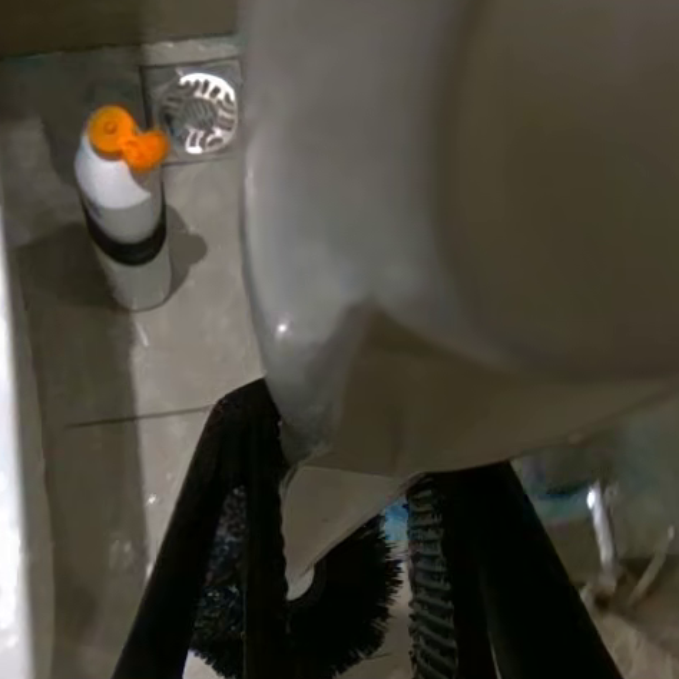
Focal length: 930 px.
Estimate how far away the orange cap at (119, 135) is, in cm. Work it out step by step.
True span ≈ 5.4 cm
Edge pixels: (91, 120), (162, 160)
Apparent span = √((162 - 91)² + (160 - 120)²) = 81 px
Distance = focal length × true span / apparent span = 930 × 5.4 / 81 = 62.0 cm
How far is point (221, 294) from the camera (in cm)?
87.9
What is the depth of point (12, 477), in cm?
43.0
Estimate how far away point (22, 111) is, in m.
0.894
